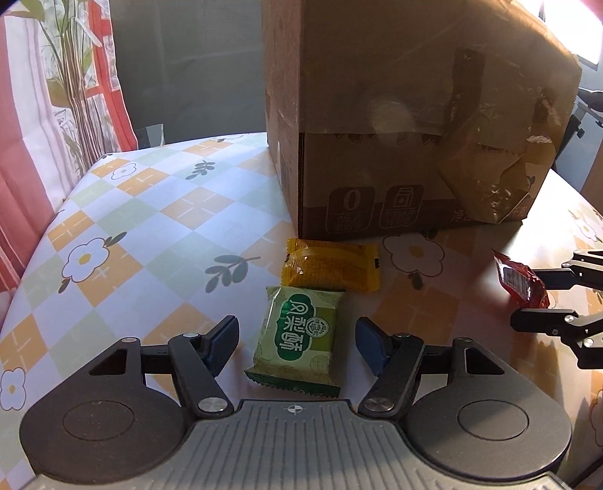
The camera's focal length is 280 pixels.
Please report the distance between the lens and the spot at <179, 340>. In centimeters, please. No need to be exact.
Approximately 9 cm.
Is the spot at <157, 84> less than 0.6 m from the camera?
No.
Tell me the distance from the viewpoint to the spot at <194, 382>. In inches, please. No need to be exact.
Approximately 3 in.
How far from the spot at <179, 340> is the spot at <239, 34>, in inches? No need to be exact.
Approximately 54 in.
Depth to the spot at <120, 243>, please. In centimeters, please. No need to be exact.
Approximately 22 cm.
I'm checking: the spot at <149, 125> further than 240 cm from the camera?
No.
